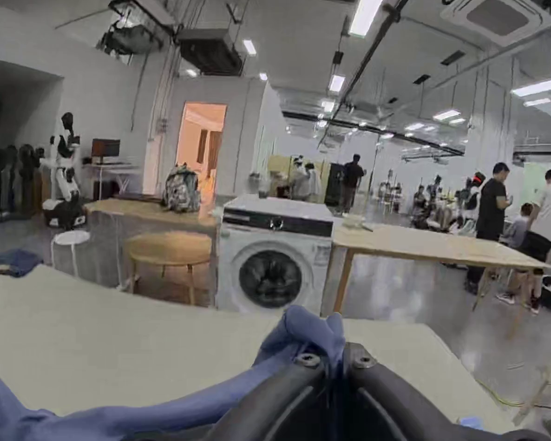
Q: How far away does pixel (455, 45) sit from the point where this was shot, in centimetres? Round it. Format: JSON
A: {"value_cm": 477}
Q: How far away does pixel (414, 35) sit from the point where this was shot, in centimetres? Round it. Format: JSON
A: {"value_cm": 509}
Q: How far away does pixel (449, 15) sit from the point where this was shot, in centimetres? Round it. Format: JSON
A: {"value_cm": 201}
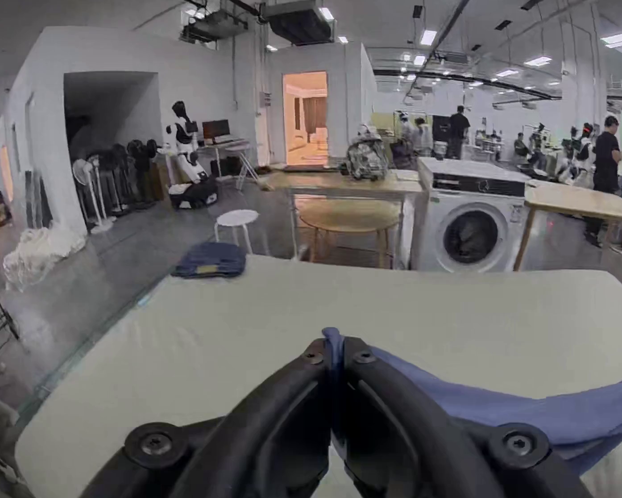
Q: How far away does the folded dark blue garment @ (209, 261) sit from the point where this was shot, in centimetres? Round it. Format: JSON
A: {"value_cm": 94}
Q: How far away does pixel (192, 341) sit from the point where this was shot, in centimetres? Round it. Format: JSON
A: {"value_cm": 63}
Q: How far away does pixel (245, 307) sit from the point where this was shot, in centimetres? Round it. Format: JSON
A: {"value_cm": 76}
